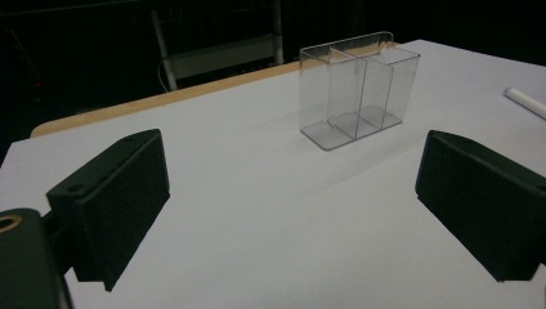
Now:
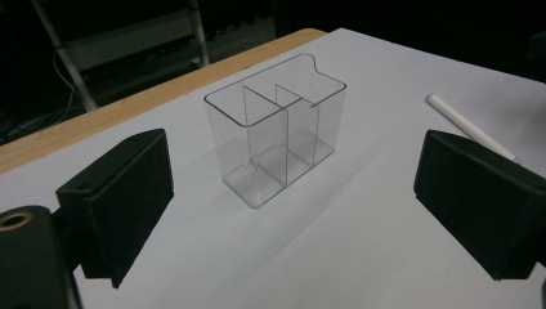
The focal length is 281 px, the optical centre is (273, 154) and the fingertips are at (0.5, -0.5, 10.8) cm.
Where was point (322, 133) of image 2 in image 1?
[391, 109]
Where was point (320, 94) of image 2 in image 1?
[394, 58]
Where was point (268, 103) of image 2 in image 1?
[348, 56]
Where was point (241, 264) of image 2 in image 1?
[311, 183]
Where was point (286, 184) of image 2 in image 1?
[355, 138]
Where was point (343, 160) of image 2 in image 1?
[410, 129]
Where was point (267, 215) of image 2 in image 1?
[336, 156]
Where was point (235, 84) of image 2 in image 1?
[323, 46]
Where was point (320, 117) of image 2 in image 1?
[391, 85]
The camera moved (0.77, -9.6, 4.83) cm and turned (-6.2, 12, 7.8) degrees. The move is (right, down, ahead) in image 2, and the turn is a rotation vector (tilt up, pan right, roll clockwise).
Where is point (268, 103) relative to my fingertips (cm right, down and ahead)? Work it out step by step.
In image 1: (348, 56)
Lens distortion: small
Without the rotation = (348, 56) rotated by (6.2, -12, -7.8) degrees = (273, 18)
Disparity in y = 18 - 103 = -85 px
Pixels from centre = 18 - 154 = -136 px
Depth = (focal length × move down - pixels from centre × move ahead) / disparity = (281 × (-9.6) - (-136) × 4.83) / (-85) = (-2697.6 - (-656.88)) / (-85) = -2040.72 / (-85) = 24.0 cm
Right of the camera = (x - centre x) × depth / focal length = (268 - 273) × 24.0 / 281 = -0.4 cm
Down from the camera = (y - centre y) × depth / focal length = (103 - 154) × 24.0 / 281 = -4.4 cm
From the fingertips = (right, down, depth) - fingertips = (-0.4, -4.4, 24.0) - (0.5, -0.5, 10.8) = (-0.9, -3.9, 13.2) cm
Between the fingers? no
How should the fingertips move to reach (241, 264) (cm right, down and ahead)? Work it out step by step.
In image 1: (311, 183)
Lens distortion: small
Without the rotation = (311, 183) rotated by (6.2, -12, -7.8) degrees = (253, 151)
Disparity in y = 151 - 264 = -113 px
Pixels from centre = 151 - 154 = -3 px
Depth = (focal length × move down - pixels from centre × move ahead) / disparity = (281 × (-9.6) - (-3) × 4.83) / (-113) = (-2697.6 - (-14.49)) / (-113) = -2683.11 / (-113) = 23.7 cm
Right of the camera = (x - centre x) × depth / focal length = (241 - 273) × 23.7 / 281 = -2.7 cm
Down from the camera = (y - centre y) × depth / focal length = (264 - 154) × 23.7 / 281 = 9.3 cm
From the fingertips = (right, down, depth) - fingertips = (-2.7, 9.3, 23.7) - (0.5, -0.5, 10.8) = (-3.2, 9.8, 12.9) cm
Between the fingers? no
